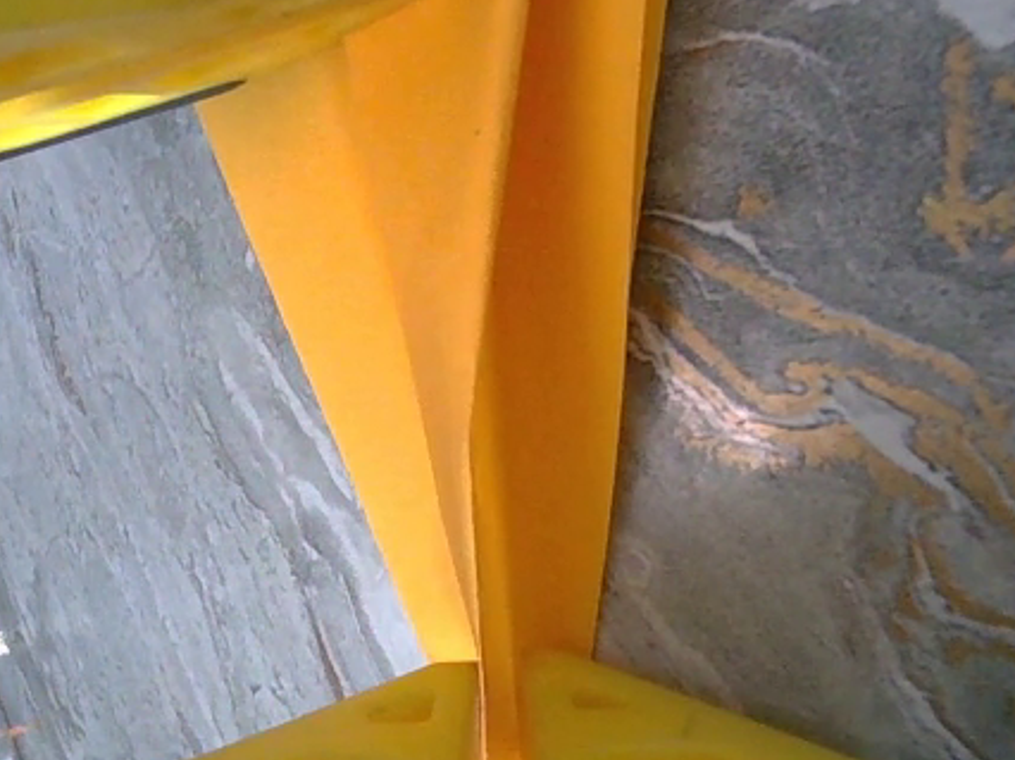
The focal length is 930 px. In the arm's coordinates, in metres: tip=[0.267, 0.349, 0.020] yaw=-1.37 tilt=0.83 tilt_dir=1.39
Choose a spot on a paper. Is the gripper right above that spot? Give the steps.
Paper: at (553, 253)
Going straight down, the gripper lands at: (539, 683)
Gap right in the picture ≈ 0.008 m
Gap up in the picture ≈ 0.045 m
Picture right, in the arm's axes = (cos(yaw), sin(yaw)) = (cos(-1.37), sin(-1.37)) = (0.199, -0.980)
Picture up, in the arm's axes = (-sin(yaw), cos(yaw)) = (0.980, 0.199)
Move = gap right × picture right + gap up × picture up = 0.008 × (0.199, -0.980) + 0.045 × (0.980, 0.199) = (0.046, 0.001) m
Goal = tip + move = (0.267, 0.349) + (0.046, 0.001) = (0.313, 0.350) m
Length of the move = √(0.046² + 0.001²) = 0.046 m
Lined up (within 0.02 m)? 0.046 ≥ 0.02, so no
